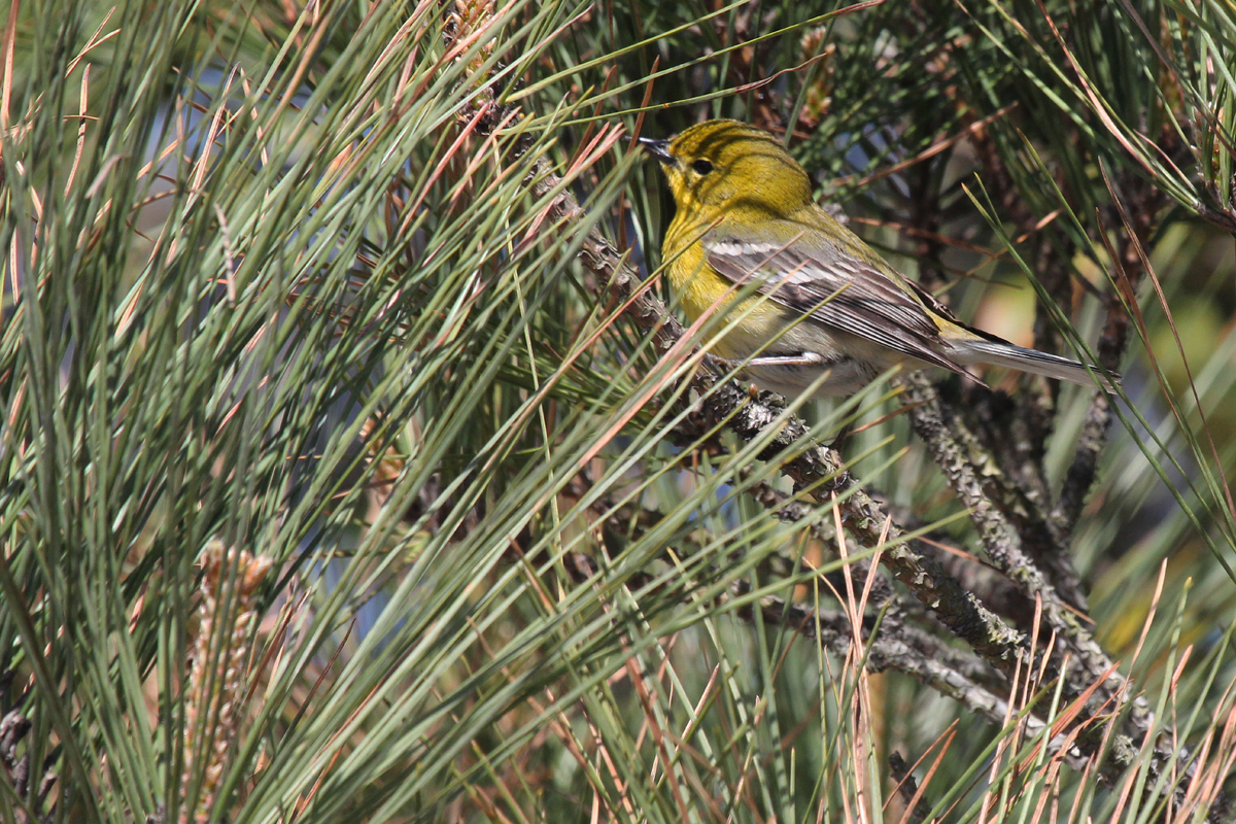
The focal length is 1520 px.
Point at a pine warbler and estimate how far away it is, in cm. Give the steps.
Position in the image: (805, 276)
Edges: (643, 142), (1110, 387)
Apparent size = √((1110 − 643)² + (387 − 142)²) = 527 px
Real size ≈ 12.7 cm
Distance = focal length × real size ÷ apparent size = 1520 × 12.7 ÷ 527 = 36.6 cm
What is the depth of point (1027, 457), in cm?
31.6
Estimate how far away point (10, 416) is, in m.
0.19
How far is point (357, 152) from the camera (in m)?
0.20
